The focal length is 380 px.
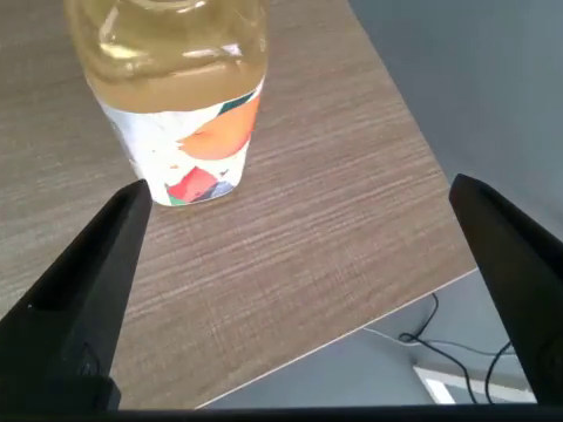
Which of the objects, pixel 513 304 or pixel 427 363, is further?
pixel 427 363

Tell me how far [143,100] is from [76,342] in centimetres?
7.1

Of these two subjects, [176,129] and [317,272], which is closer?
[176,129]

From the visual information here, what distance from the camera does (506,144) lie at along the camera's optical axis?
132.0 cm

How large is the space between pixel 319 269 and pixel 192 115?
14.9 centimetres

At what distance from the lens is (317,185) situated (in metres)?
0.260

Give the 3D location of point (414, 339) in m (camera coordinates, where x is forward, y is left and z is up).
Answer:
(1.087, -0.375, -0.362)

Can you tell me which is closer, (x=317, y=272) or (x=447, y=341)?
(x=317, y=272)

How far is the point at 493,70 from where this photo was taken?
1.417 metres

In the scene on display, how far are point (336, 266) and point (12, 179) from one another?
206 millimetres

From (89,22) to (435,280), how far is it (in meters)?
0.240

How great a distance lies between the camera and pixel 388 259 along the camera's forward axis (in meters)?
0.254

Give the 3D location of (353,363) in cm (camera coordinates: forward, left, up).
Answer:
(102.0, -19.1, -40.7)

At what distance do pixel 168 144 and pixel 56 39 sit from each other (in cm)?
18.7

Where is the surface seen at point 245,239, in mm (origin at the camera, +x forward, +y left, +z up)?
(239, 23, -18)

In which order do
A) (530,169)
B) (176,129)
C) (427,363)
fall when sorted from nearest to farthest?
(176,129)
(427,363)
(530,169)

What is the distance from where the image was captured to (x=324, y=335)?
0.760ft

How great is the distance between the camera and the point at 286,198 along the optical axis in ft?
0.830

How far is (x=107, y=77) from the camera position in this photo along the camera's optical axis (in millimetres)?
105

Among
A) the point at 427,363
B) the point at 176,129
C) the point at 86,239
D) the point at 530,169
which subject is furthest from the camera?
the point at 530,169

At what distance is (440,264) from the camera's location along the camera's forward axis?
26.1cm

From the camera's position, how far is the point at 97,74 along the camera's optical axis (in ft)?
0.345

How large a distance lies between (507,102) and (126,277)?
62.55 inches
